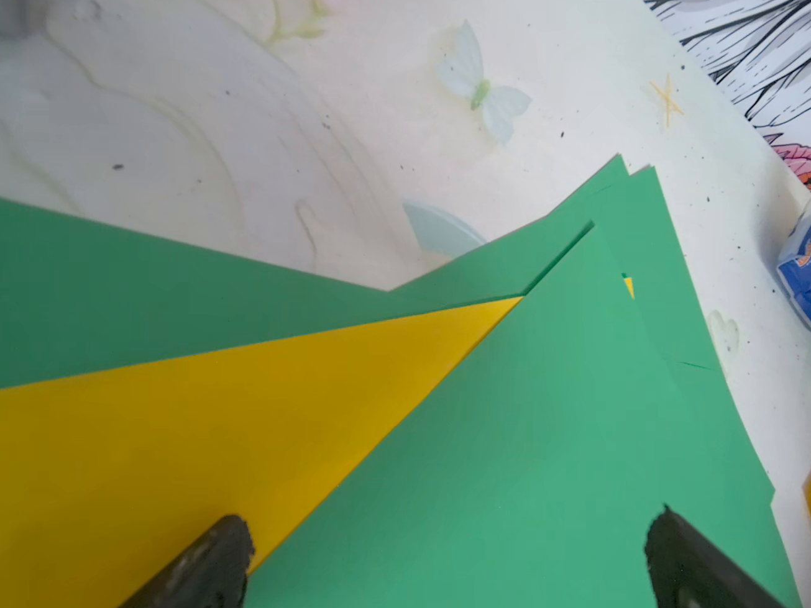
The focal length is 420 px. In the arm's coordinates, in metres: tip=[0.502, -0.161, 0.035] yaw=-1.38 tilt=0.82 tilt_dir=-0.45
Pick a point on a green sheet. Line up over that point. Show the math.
Green sheet: at (460, 571)
Where the gripper would land: (400, 509)
Offset right in the picture: about 0.021 m
Offset up in the picture: about -0.019 m
Picture right, in the arm's axes = (cos(yaw), sin(yaw)) = (cos(-1.38), sin(-1.38)) = (0.190, -0.982)
Picture up, in the arm's axes = (-sin(yaw), cos(yaw)) = (0.982, 0.190)
Move = offset right * picture right + offset up * picture up = 0.021 * (0.190, -0.982) + (-0.019) * (0.982, 0.190) = (-0.015, -0.024) m
Target = tip + move = (0.502, -0.161) + (-0.015, -0.024) = (0.487, -0.185) m
Length of the move = sqrt((-0.015)^2 + (-0.024)^2) = 0.028 m
Lined up already (within 0.02 m)? 0.028 >= 0.02, so no
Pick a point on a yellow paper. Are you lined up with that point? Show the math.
Yellow paper: at (41, 491)
Where the gripper would land: (400, 509)
Offset right in the picture: about -0.076 m
Offset up in the picture: about 0.015 m
Picture right, in the arm's axes = (cos(yaw), sin(yaw)) = (cos(-1.38), sin(-1.38)) = (0.190, -0.982)
Picture up, in the arm's axes = (-sin(yaw), cos(yaw)) = (0.982, 0.190)
Move = offset right * picture right + offset up * picture up = -0.076 * (0.190, -0.982) + 0.015 * (0.982, 0.190) = (0.000, 0.077) m
Target = tip + move = (0.502, -0.161) + (0.000, 0.077) = (0.502, -0.084) m
Length of the move = sqrt(0.000^2 + 0.077^2) = 0.077 m
Lined up (within 0.02 m)? 0.077 >= 0.02, so no
